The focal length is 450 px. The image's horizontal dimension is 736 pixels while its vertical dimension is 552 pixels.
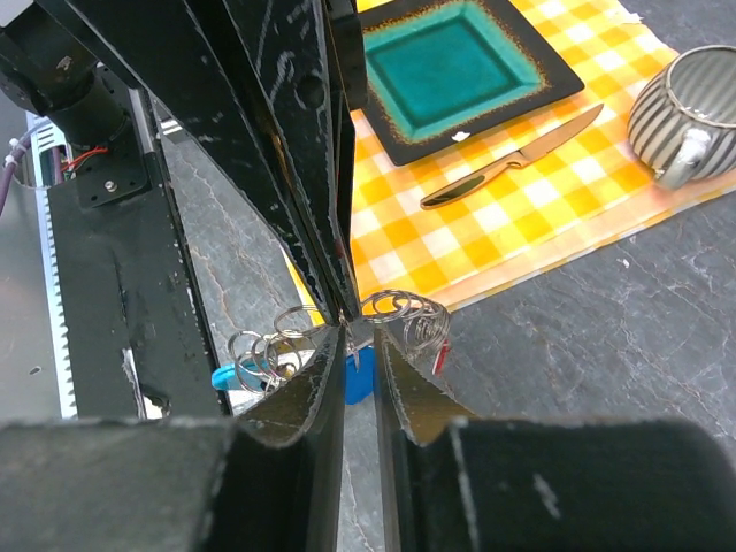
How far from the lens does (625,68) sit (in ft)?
1.506

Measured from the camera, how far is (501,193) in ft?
1.351

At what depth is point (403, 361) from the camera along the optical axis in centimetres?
11.3

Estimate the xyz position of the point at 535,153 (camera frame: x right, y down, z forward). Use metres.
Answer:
(0.161, -0.117, 0.426)

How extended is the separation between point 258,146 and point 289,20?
1.29 inches

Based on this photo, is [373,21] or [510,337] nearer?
[510,337]

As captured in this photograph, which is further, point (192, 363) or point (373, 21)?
point (373, 21)

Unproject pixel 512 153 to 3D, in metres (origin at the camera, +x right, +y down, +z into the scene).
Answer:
(0.139, -0.118, 0.427)

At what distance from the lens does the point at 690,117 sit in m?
0.343

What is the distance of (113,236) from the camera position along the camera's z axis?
0.433m

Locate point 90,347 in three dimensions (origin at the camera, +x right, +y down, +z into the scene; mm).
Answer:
(-240, 62, 387)

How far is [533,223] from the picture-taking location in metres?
0.397

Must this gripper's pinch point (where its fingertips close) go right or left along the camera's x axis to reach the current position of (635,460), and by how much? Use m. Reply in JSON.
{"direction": "right", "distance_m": 0.021}

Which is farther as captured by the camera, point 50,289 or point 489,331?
point 50,289

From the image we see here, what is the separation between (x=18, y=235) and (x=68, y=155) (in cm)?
10.0

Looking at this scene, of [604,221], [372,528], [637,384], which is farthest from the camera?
[604,221]

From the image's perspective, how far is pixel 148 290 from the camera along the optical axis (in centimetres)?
40.6

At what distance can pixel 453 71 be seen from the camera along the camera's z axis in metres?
0.465

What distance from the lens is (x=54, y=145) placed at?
1.614 feet

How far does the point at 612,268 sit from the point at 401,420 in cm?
36.4

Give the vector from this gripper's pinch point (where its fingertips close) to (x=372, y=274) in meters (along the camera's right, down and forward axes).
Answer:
(0.007, -0.023, 0.241)

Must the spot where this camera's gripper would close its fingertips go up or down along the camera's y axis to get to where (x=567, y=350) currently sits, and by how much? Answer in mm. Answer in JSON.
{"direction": "down", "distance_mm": 37}

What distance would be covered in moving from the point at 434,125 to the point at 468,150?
4.1 centimetres

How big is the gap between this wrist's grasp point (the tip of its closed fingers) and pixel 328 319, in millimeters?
14

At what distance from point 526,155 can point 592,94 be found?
10.5cm

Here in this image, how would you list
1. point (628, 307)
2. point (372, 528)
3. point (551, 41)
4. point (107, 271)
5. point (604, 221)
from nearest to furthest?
point (372, 528), point (628, 307), point (604, 221), point (107, 271), point (551, 41)

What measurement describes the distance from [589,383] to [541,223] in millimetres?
140
